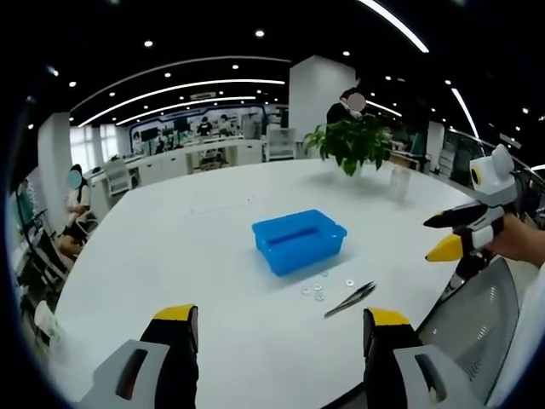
1. Checking: how far is the container at (x=290, y=255) from my camera right now? (in cm) Round it. Just the number.
30
2. Is point (x=312, y=195) further away from the camera than point (x=376, y=299)?
yep
3. Find the real distance, not the image one, between point (x=143, y=251) and the container at (x=290, y=255). (in cm) Round it. Just the number.
38
4. Are the camera and point (x=190, y=85) separated by more than 100 centimeters?
yep
5. Where along the depth axis is point (x=143, y=251), counting from the camera? (in cm) Round it. Just the number.
36
6. Give me the depth of point (x=313, y=166). (in cm) Round it. Just the number.
107
